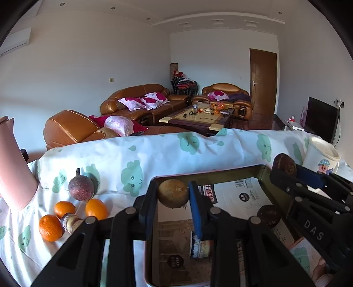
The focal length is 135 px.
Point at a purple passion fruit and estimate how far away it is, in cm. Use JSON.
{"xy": [81, 188], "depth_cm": 18.5}
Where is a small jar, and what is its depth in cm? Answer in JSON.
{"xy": [70, 222], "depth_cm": 13.0}
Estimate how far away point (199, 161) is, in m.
0.24
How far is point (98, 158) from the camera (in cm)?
24.6
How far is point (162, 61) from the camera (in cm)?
353.9
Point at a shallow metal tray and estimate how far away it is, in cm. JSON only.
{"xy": [220, 174], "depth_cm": 20.3}
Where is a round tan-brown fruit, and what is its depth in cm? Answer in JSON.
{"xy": [173, 193], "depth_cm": 10.3}
